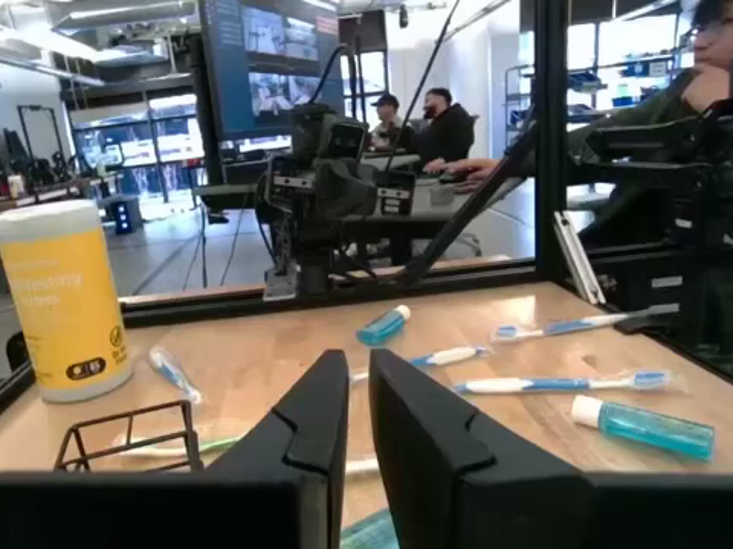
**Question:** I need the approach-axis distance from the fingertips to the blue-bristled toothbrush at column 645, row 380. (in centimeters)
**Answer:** 28.5 cm

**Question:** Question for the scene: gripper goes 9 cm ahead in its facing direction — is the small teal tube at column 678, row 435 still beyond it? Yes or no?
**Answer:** Yes

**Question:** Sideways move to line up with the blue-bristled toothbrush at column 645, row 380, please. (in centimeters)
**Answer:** 29.0 cm right

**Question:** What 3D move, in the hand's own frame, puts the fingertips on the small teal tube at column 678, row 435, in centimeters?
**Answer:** 25.6 cm right, then 17.1 cm down, then 19.7 cm forward

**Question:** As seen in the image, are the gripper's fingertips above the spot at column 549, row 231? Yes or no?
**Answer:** No

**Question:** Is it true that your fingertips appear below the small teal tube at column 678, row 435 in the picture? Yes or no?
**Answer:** No

